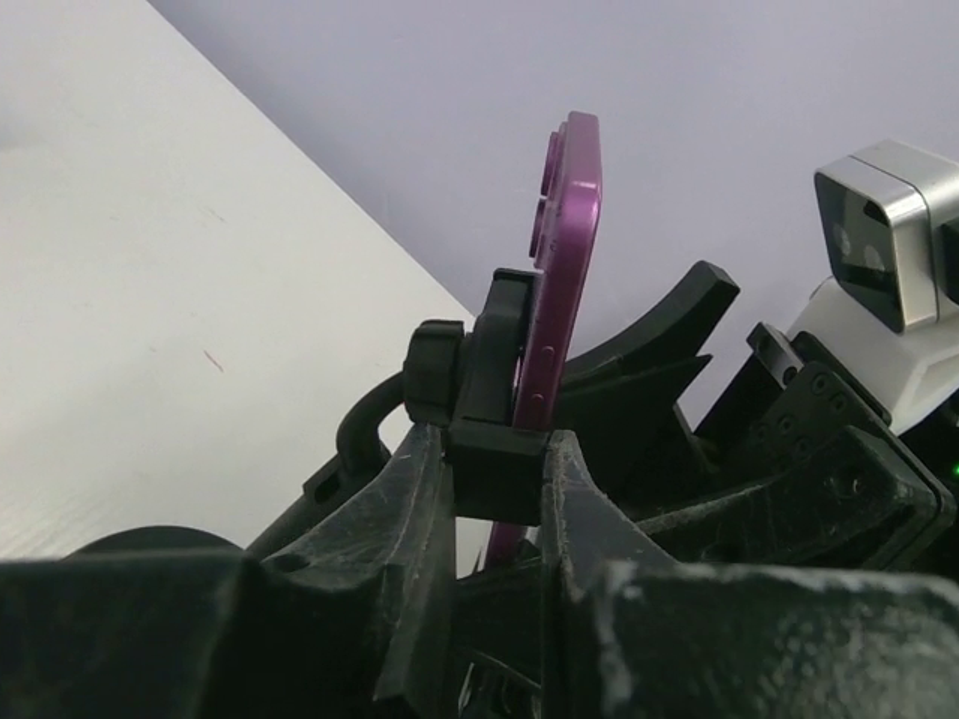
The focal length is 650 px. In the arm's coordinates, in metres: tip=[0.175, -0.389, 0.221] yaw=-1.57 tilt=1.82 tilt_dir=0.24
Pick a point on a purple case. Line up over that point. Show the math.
Purple case: pixel (567, 210)
Where the gripper would land: (505, 438)
Error right in the picture: about -0.026 m, after correcting for the viewing angle (in raw pixels, the point is right of the landing spot)
Error up in the picture: about -0.001 m
Picture right, in the arm's axes = (cos(yaw), sin(yaw)) = (cos(-1.57), sin(-1.57)) = (0.001, -1.000)
Picture up, in the arm's axes = (-sin(yaw), cos(yaw)) = (1.000, 0.001)
Move = error right * picture right + error up * picture up = -0.026 * (0.001, -1.000) + (-0.001) * (1.000, 0.001) = (-0.001, 0.026) m
New position = tip + move = (0.175, -0.389) + (-0.001, 0.026) = (0.174, -0.363) m
Length of the move = sqrt((-0.001)^2 + 0.026^2) = 0.026 m
Lined up to begin with (within 0.02 m)? 0.026 >= 0.02, so no
